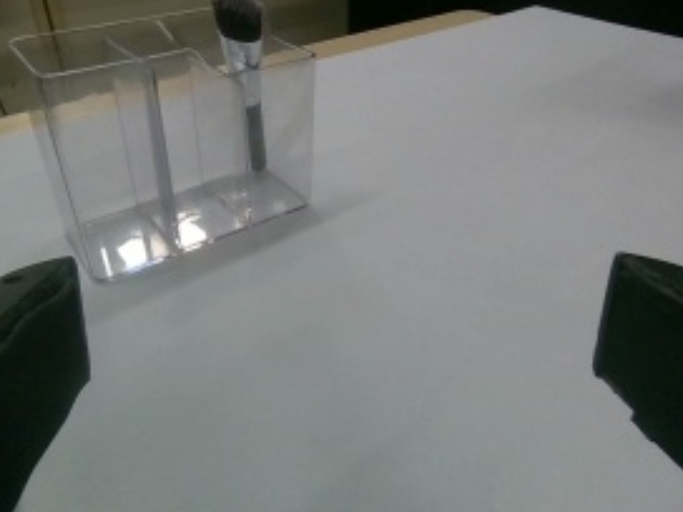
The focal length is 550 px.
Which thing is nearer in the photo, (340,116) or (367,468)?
(367,468)

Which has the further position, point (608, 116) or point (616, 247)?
point (608, 116)

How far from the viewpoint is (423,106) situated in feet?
1.419

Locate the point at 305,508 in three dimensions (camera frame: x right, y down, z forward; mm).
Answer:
(-12, 79, 172)

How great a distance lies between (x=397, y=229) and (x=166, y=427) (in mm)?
160

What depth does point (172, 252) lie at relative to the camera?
0.262m

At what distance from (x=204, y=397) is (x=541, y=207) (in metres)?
0.220

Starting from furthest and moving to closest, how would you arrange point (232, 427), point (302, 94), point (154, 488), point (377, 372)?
1. point (302, 94)
2. point (377, 372)
3. point (232, 427)
4. point (154, 488)

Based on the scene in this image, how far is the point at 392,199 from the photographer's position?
0.320 metres

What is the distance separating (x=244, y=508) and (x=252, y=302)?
0.095 metres

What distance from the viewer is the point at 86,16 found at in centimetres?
131.5

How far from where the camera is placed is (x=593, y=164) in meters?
0.366

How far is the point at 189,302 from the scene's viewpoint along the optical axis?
0.796 feet

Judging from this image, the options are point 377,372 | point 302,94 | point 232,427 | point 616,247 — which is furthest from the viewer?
point 616,247

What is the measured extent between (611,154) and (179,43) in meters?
0.285

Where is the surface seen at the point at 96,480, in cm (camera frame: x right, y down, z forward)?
(-8.0, 7.4, 17.3)

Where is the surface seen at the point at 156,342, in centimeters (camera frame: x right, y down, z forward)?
(-7.7, 3.6, 22.1)

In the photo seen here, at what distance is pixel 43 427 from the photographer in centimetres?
7.2

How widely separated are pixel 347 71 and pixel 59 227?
0.306 metres

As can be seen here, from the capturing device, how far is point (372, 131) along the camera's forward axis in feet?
1.291

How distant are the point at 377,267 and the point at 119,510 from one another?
0.508 ft

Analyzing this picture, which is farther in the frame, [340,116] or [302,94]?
[340,116]

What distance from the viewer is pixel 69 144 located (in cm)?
20.5
